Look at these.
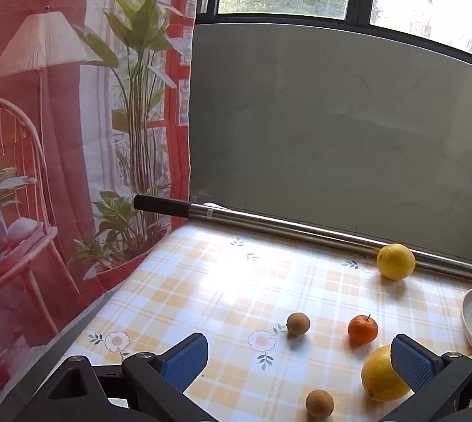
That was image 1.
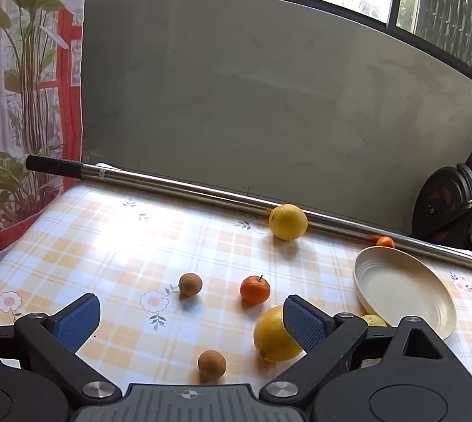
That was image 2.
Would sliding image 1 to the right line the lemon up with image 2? no
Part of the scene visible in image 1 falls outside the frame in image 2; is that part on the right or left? left
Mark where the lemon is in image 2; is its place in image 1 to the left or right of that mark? right
